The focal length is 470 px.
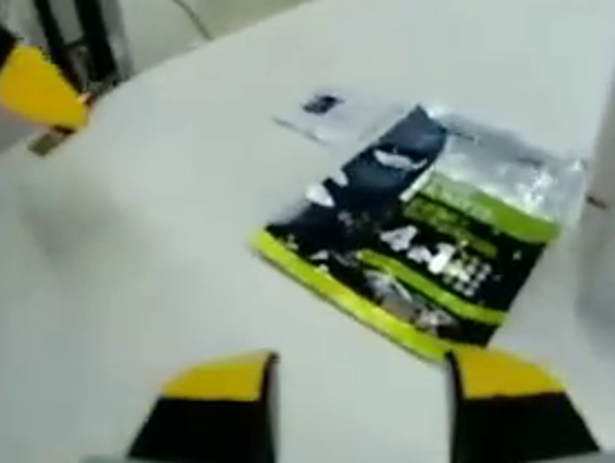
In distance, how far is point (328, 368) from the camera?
7.03 inches

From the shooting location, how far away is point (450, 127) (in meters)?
0.278

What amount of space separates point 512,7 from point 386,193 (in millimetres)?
351

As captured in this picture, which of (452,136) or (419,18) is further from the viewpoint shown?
(419,18)

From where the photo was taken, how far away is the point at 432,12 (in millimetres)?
434

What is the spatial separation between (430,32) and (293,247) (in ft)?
0.940

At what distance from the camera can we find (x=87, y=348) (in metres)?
0.193

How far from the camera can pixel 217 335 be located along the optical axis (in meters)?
0.195

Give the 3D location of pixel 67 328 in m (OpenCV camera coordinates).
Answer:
(-0.116, 0.051, 0.201)

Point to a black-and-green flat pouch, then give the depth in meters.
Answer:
(425,227), 0.220 meters

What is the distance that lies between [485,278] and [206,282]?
0.417 feet

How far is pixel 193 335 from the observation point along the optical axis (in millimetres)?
196

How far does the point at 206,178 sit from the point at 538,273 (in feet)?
0.623

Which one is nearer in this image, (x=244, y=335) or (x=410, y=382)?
(x=410, y=382)

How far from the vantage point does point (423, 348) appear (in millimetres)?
176

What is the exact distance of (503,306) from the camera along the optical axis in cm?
18.2

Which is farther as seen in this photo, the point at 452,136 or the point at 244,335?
the point at 452,136

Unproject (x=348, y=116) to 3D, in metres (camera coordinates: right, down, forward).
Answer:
(0.027, -0.077, 0.304)
